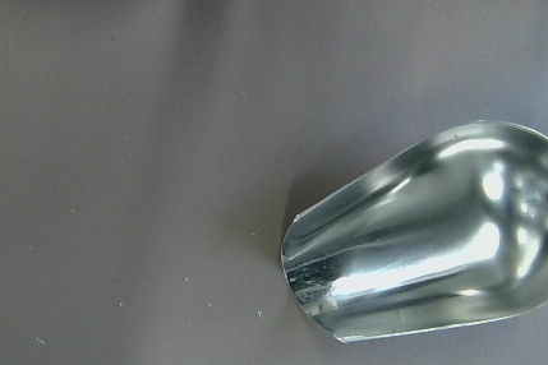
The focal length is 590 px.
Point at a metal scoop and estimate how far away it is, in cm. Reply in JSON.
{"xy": [438, 230], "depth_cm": 30.4}
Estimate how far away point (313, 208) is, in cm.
30.3
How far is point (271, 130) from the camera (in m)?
0.326
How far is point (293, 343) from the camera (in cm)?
32.2
